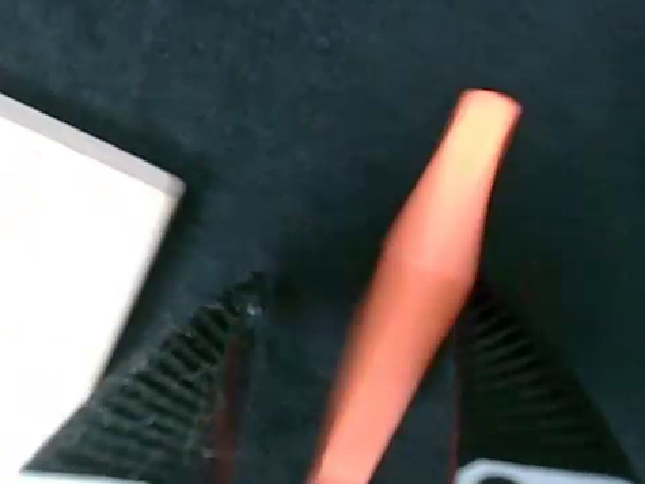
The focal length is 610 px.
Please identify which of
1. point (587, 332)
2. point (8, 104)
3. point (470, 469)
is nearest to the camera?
point (470, 469)

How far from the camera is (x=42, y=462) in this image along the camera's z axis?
0.083m

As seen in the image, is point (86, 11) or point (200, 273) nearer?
point (86, 11)

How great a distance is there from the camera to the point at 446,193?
10.8cm

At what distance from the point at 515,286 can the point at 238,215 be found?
0.056 m

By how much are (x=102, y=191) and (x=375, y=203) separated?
0.164 feet

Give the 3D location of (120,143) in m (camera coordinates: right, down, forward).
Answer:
(-0.036, -0.018, 0.109)

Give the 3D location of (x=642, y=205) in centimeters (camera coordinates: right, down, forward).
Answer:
(5.9, -0.7, 11.5)

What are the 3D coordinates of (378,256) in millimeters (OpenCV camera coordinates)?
(11, 3, 120)

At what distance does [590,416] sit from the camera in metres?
0.092

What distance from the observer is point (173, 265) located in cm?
12.0

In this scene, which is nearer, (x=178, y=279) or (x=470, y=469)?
(x=470, y=469)

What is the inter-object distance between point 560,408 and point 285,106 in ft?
0.212

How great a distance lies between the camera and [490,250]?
11.9cm

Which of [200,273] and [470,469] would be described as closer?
[470,469]

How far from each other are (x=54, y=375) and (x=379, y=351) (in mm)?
68

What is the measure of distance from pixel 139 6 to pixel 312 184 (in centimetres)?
4.2

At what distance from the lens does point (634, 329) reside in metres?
0.127

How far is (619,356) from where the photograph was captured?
130 mm

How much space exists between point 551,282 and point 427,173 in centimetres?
3.4

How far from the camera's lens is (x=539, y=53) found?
0.336ft

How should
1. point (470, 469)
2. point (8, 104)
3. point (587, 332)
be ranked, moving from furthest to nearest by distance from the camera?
point (587, 332)
point (8, 104)
point (470, 469)

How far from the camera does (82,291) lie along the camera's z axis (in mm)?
121
